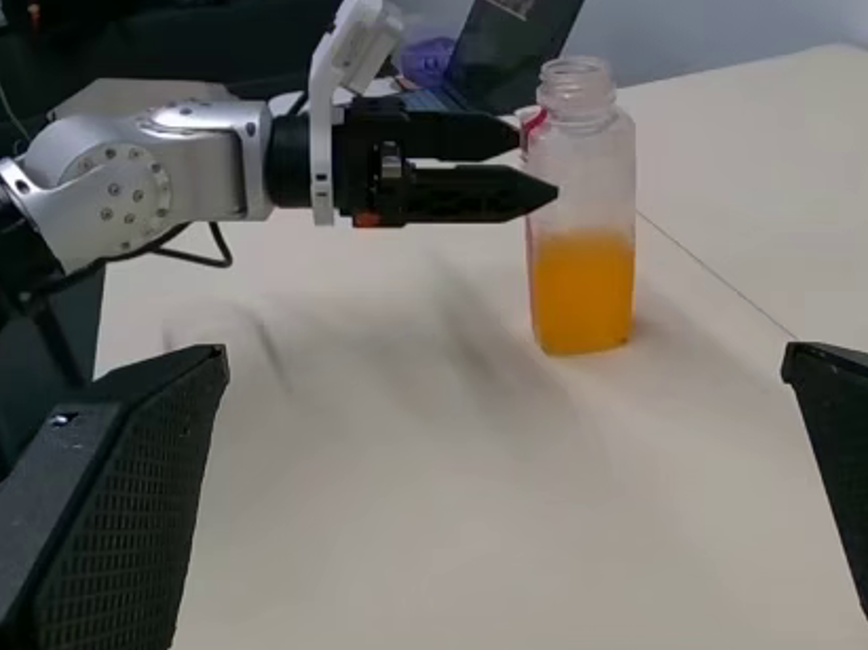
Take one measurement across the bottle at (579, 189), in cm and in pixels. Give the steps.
Actual size ≈ 15.6 cm
Edges: (579, 58), (579, 353)
Size in pixels = 353 − 58 = 295 px
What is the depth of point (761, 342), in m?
0.444
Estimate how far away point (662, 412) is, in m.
0.407
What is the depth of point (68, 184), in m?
0.361
